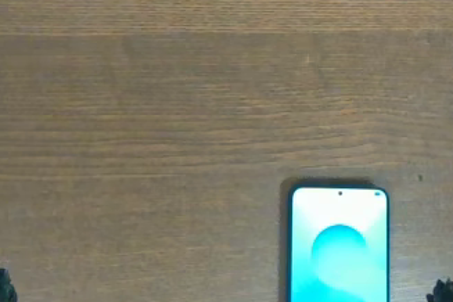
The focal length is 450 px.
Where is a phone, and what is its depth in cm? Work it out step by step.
Pixel: (338, 214)
Edges: (288, 288), (388, 288)
Size in pixels = 388 - 288 = 100 px
True size ≈ 7.5 cm
Depth = focal length × true size / size in pixels = 450 × 7.5 / 100 = 33.8 cm
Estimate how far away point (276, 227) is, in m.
0.333
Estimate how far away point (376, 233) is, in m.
0.333
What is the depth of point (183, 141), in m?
0.332
